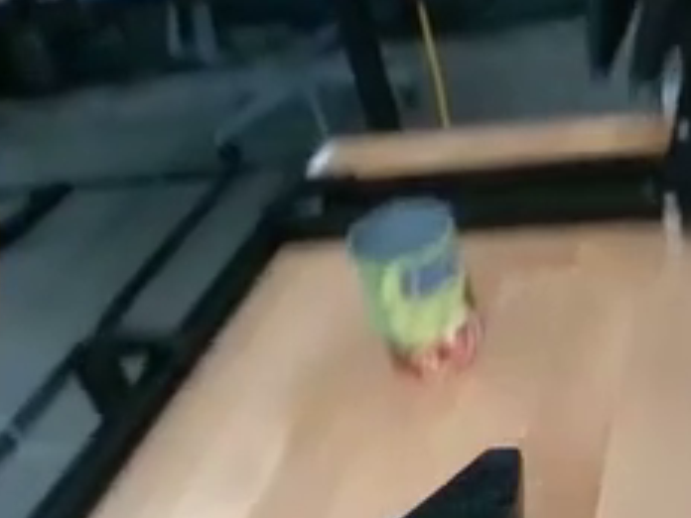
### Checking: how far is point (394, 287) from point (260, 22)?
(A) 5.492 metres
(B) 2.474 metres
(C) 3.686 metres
B

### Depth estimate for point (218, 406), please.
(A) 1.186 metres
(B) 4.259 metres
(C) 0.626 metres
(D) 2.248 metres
C

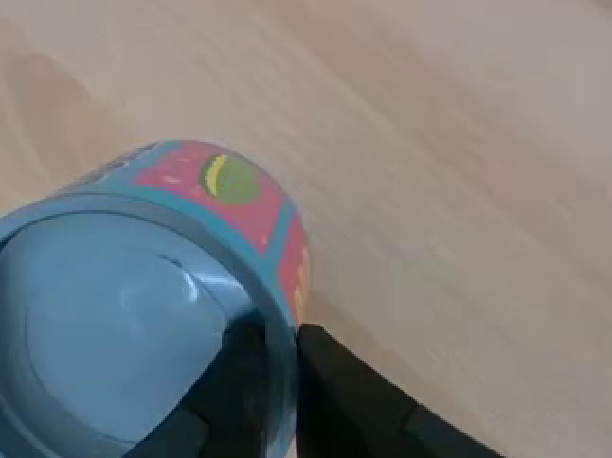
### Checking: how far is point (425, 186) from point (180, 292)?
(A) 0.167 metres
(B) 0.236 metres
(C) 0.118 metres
C

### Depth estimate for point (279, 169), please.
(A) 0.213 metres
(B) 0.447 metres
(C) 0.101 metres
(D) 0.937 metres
A

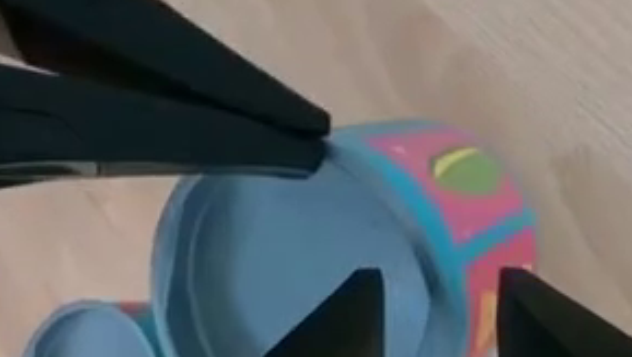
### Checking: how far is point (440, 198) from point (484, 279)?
0.016 metres

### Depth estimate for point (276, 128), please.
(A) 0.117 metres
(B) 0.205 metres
A

